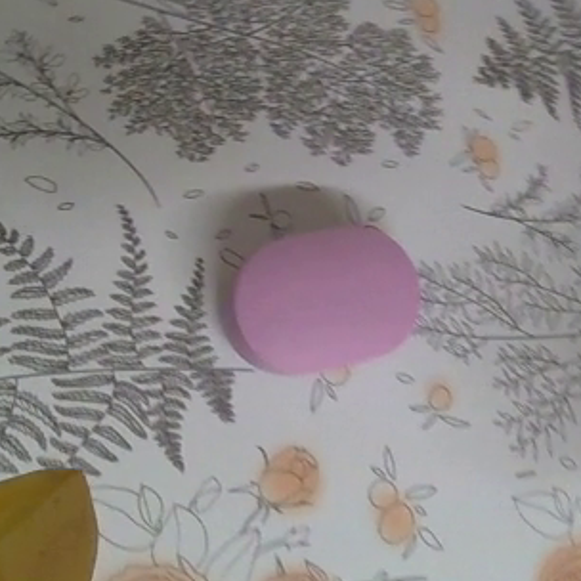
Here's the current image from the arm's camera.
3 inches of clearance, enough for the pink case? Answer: yes
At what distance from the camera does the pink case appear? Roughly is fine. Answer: ~8 inches
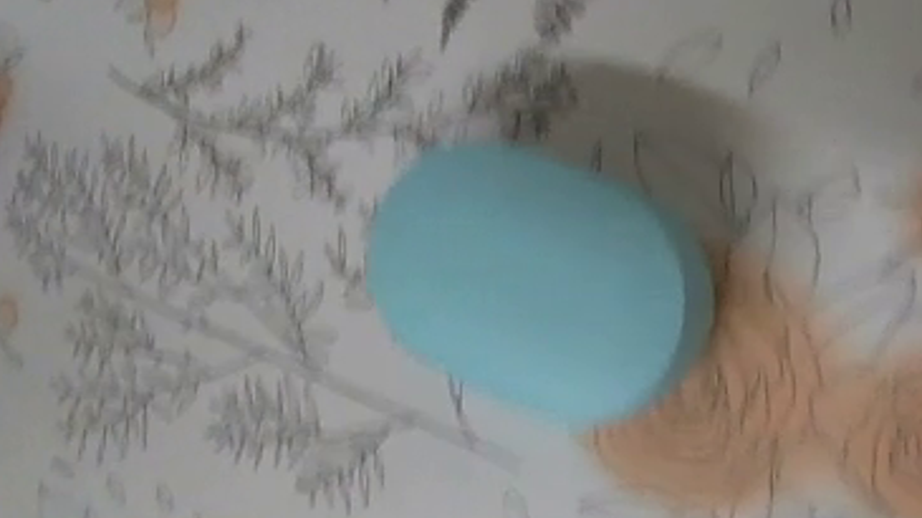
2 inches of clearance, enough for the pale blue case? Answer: yes
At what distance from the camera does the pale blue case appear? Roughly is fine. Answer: ~6 inches
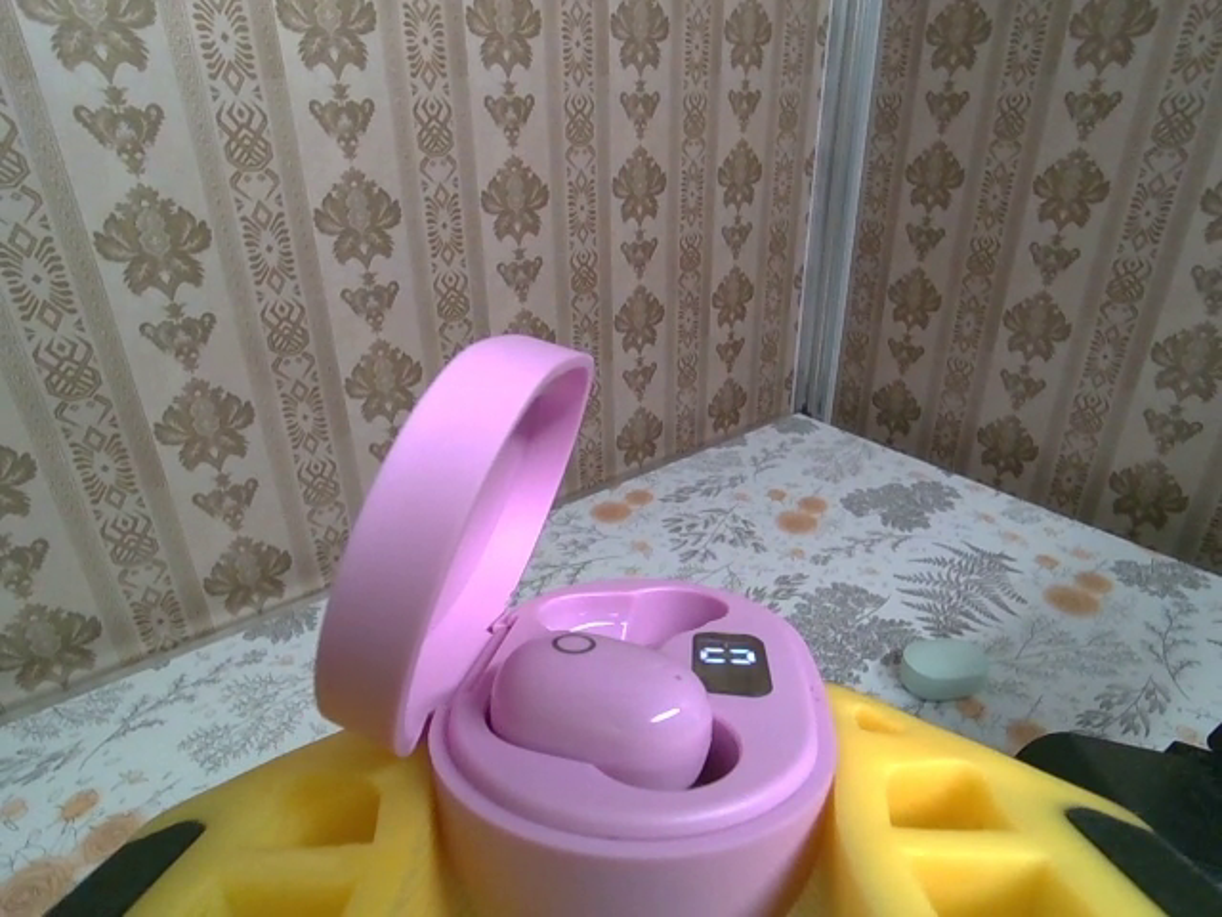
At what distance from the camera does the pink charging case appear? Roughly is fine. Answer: ~2 inches
